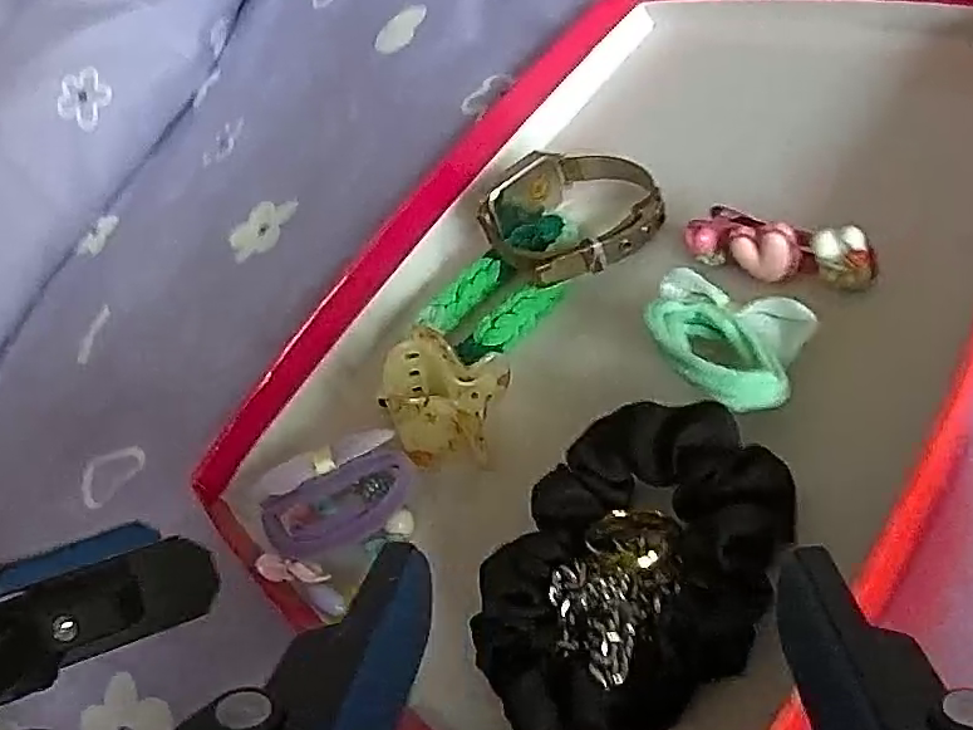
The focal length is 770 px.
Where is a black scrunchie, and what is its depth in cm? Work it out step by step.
Location: (730, 493)
Endpoints: (508, 719), (759, 446)
Apparent size = √((759 − 508)² + (719 − 446)²) = 371 px
True size ≈ 8.1 cm
Depth = focal length × true size / apparent size = 770 × 8.1 / 371 = 16.8 cm
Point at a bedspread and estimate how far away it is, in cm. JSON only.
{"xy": [94, 33], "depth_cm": 46.9}
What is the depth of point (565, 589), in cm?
16.7
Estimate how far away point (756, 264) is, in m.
0.211
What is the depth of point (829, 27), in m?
0.276
